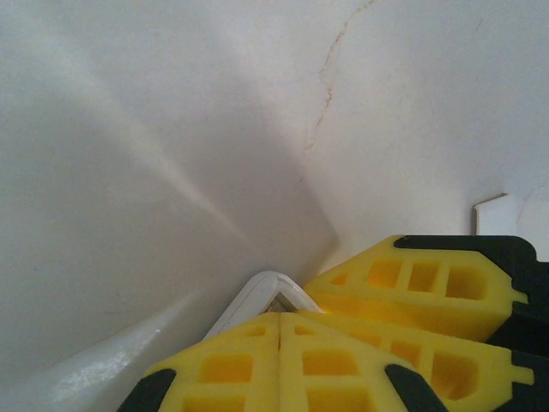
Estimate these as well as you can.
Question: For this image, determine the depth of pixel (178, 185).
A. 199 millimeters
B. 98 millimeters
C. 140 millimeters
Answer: B

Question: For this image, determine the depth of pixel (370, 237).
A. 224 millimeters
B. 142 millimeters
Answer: B

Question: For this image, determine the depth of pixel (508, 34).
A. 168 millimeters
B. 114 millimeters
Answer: A

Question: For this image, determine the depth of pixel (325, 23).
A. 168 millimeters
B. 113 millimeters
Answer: B

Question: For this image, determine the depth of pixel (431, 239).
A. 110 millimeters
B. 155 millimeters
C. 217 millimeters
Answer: A

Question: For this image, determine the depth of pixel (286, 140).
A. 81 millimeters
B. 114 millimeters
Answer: B

